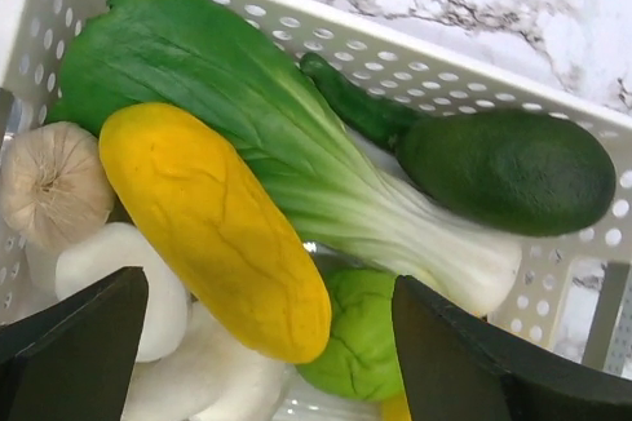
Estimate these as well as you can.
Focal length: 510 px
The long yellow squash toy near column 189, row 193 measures 0.044 metres across.
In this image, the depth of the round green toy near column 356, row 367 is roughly 0.227 metres.
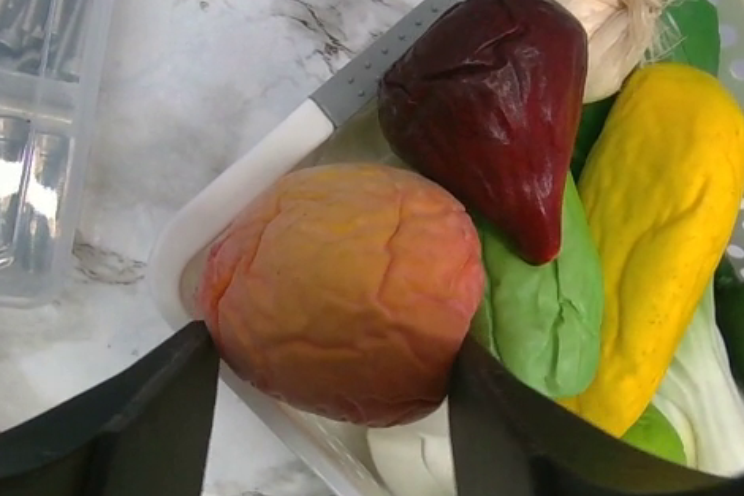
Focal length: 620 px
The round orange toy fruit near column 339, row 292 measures 0.058 metres across.
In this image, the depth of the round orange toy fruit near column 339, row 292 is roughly 0.123 metres.
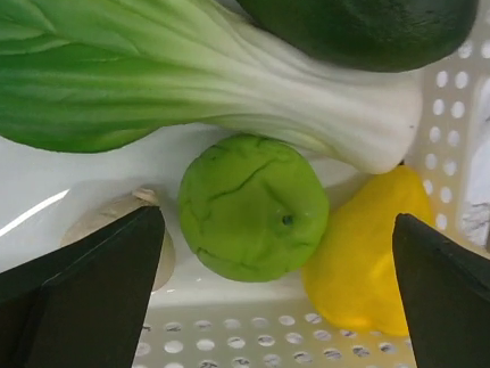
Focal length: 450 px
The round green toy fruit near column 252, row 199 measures 0.061 metres across.
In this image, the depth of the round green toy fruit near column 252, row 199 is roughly 0.177 metres.
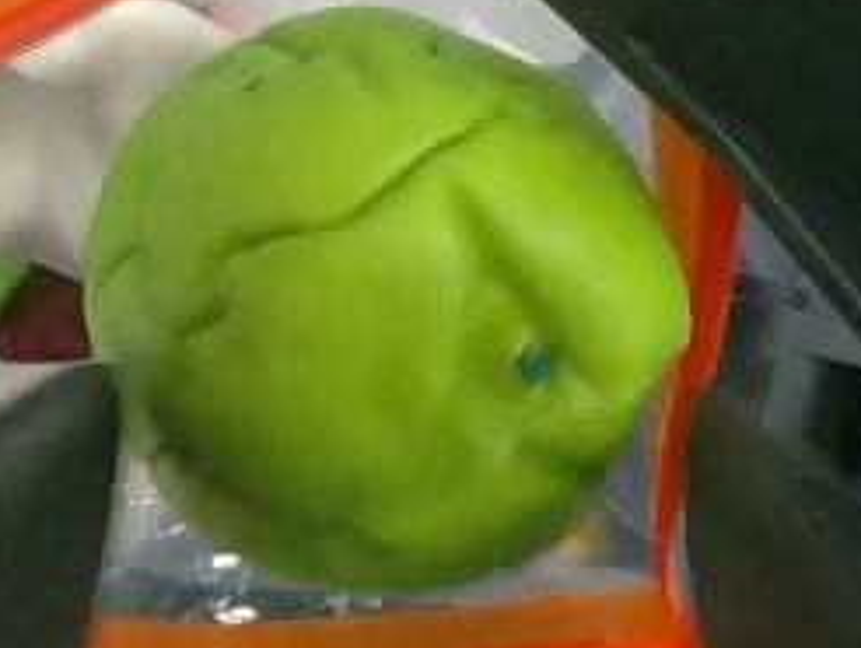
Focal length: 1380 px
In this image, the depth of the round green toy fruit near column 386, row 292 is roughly 0.130 metres.
